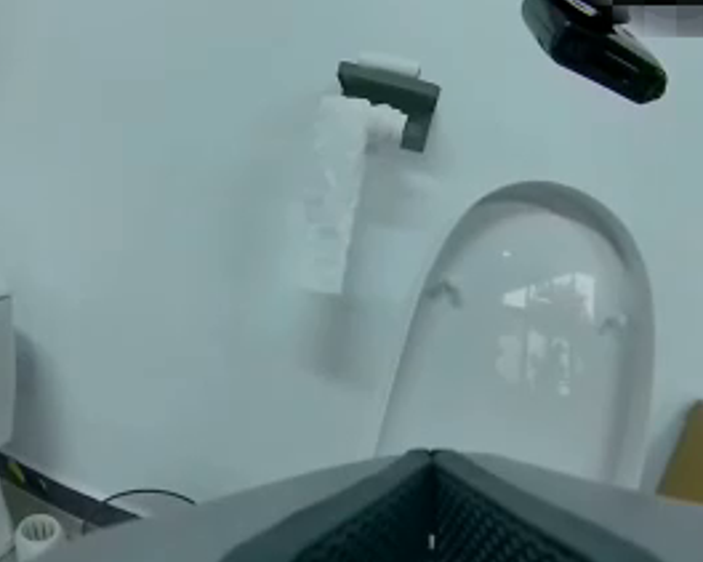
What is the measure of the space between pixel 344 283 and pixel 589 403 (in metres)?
0.45

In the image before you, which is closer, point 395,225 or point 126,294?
point 395,225

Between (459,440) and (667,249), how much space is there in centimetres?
56.9

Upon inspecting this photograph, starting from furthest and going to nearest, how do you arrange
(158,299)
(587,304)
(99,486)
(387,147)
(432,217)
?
(99,486)
(158,299)
(432,217)
(387,147)
(587,304)

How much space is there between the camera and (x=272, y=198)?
0.72 metres

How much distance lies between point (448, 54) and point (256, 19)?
36.8cm

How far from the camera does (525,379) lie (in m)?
0.50

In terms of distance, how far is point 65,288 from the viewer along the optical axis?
0.81 meters

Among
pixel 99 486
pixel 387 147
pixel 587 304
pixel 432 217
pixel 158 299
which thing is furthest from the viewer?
pixel 99 486

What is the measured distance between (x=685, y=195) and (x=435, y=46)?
1.909 ft

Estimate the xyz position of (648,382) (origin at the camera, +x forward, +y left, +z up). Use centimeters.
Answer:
(45.6, -40.3, -14.9)

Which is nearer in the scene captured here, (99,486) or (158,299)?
(158,299)

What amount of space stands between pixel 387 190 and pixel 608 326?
0.43 metres

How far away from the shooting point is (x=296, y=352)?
0.76 meters

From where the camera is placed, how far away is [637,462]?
1.485 feet

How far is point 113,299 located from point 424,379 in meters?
0.66

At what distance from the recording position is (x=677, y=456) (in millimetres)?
689

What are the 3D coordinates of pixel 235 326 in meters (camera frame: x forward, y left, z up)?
(0.765, 0.220, -0.086)

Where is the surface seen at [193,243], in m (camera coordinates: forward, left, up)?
(0.752, 0.301, 0.068)

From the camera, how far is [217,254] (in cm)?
74.9

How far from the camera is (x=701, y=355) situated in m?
0.66

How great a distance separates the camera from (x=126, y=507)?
2.815 ft

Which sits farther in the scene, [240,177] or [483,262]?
[240,177]
